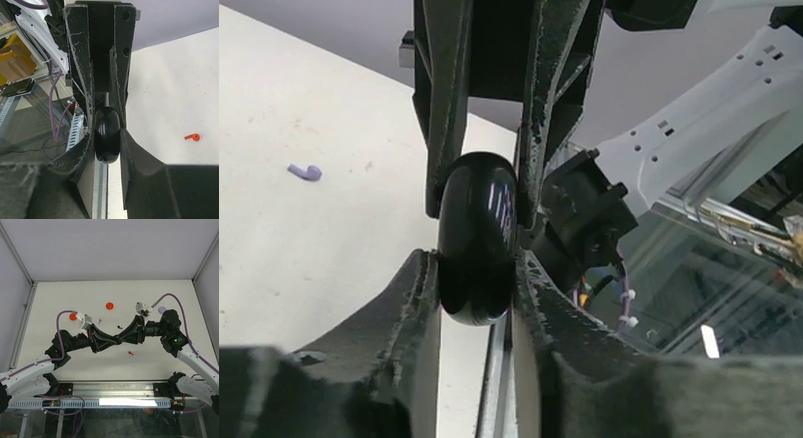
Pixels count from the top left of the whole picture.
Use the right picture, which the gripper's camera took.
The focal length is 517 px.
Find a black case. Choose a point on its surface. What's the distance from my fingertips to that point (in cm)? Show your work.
Where the fingertips would meet: at (478, 261), depth ~ 14.9 cm
Black case: at (478, 234), depth ~ 12.5 cm
Forward = object depth - fingertip depth = 12.5 - 14.9 = -2.4 cm
Right of the fingertips ~ 0.0 cm
Down from the fingertips ~ -1.0 cm
Total distance = sqrt(forward**2 + right**2 + down**2) = sqrt((-2.4)**2 + 0.0**2 + (-1.0)**2) = 2.6 cm
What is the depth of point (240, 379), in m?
0.037
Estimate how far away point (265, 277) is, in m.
0.424
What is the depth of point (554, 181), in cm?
48.1
